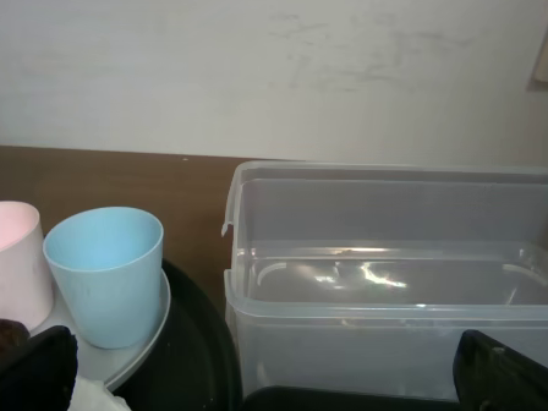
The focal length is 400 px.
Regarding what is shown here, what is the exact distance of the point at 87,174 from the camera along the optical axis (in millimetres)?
553

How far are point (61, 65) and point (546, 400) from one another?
657mm

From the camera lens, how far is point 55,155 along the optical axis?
0.603 metres

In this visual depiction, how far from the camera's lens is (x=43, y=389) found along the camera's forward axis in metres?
0.080

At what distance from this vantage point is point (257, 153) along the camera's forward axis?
0.623m

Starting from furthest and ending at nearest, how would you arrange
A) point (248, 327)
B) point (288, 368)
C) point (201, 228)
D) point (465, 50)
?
point (465, 50) → point (201, 228) → point (288, 368) → point (248, 327)

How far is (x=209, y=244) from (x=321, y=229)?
4.75 inches

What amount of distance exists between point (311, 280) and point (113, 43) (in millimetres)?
434

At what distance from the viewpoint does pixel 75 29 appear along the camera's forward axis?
54.2cm

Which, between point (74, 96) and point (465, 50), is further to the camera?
point (74, 96)

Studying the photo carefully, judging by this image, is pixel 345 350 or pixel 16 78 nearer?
pixel 345 350

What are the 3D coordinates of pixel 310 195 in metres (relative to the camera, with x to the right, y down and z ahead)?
(0.033, -0.009, 0.366)

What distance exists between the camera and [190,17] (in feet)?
1.738

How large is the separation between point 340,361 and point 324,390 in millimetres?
19

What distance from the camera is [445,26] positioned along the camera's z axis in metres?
0.525

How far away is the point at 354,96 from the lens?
0.574 meters

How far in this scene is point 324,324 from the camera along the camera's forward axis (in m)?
0.200

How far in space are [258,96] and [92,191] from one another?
266 millimetres

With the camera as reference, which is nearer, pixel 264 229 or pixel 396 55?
pixel 264 229

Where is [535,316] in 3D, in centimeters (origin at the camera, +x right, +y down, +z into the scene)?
(13.2, 5.6, 20.3)

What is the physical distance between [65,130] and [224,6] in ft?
1.034

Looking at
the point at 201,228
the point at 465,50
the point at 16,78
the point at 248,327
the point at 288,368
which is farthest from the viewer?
the point at 16,78

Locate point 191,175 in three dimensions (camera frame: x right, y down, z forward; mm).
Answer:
(-118, -43, 564)
